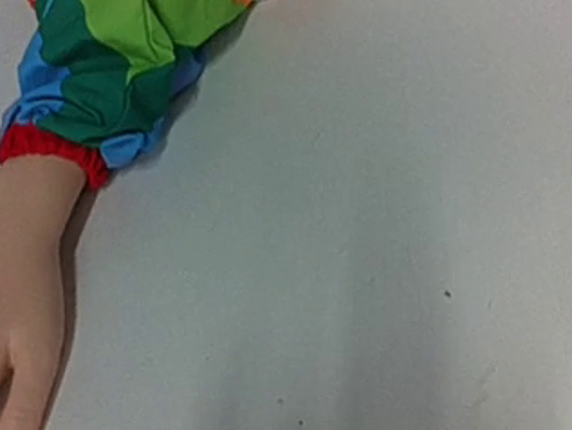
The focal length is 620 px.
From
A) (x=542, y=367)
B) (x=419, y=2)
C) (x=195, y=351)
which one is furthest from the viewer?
(x=419, y=2)

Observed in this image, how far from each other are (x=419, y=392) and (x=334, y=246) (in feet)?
0.274

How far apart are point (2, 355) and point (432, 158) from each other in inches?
9.14

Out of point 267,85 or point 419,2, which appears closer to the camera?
point 267,85

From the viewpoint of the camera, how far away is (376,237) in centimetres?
29.5

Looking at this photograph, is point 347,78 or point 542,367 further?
point 347,78

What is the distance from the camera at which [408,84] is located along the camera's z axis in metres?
0.359

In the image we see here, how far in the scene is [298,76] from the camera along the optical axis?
14.82 inches

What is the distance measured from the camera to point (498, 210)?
294 millimetres

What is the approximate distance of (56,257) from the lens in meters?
0.291

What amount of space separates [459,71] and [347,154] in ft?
0.311

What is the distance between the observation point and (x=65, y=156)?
307 mm

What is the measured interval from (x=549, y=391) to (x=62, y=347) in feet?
0.701

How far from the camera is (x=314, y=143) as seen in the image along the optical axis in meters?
0.338

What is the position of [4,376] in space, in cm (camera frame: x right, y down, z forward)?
(-12.5, 7.3, 25.2)

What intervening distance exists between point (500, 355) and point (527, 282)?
0.128ft

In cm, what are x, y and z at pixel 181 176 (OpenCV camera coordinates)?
(-5.7, -2.1, 33.8)

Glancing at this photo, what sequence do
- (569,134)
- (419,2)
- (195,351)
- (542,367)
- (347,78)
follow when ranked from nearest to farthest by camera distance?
1. (542,367)
2. (195,351)
3. (569,134)
4. (347,78)
5. (419,2)

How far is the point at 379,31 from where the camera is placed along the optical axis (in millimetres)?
394

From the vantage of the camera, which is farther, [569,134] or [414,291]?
[569,134]

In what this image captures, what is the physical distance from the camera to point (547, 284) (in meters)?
0.264

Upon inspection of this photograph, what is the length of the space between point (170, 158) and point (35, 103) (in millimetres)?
84

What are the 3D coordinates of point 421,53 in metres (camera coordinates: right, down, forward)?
(0.085, -0.101, 0.375)
